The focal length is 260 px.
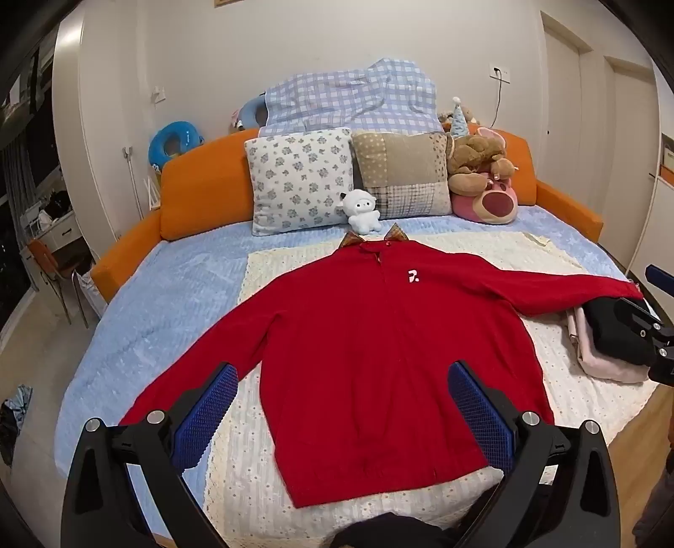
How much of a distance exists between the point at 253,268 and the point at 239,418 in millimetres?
491

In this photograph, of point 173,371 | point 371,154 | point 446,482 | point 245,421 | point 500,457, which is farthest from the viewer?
point 371,154

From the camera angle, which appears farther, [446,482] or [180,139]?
[180,139]

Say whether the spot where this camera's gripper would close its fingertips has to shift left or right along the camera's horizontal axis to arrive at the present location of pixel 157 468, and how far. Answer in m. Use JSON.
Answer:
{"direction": "left", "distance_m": 0.049}

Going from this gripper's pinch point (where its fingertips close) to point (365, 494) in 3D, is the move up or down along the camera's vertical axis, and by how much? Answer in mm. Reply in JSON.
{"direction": "down", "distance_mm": 261}

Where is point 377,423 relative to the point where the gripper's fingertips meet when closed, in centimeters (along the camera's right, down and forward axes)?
(5.9, 18.1, 24.9)

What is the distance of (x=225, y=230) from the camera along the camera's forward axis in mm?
1034

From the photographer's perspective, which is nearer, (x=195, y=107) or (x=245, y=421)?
(x=245, y=421)

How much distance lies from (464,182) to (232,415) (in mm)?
1095

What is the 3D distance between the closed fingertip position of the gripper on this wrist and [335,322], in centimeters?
43.4

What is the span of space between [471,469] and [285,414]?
1.064 feet

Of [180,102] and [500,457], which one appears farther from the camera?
[180,102]

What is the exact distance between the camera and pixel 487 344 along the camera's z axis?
477mm

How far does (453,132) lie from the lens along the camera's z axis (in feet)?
3.107

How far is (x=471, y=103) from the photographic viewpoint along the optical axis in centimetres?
107.8

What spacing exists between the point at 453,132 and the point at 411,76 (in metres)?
0.364

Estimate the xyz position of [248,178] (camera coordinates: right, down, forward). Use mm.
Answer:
(-386, -472, 967)

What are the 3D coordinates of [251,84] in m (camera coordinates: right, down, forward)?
(-0.463, -1.067, 0.964)

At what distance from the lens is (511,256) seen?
735 millimetres

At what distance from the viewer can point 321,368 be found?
484mm

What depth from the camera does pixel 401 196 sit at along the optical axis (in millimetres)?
926

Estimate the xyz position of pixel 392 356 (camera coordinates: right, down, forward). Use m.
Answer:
(0.099, 0.126, 0.482)

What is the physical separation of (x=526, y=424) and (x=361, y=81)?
134.4cm

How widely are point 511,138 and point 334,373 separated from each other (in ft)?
4.823

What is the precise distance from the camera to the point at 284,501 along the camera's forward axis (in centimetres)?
28.8

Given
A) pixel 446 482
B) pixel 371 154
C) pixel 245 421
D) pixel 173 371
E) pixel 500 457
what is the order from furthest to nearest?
pixel 371 154, pixel 173 371, pixel 245 421, pixel 446 482, pixel 500 457

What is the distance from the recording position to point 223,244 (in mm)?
946
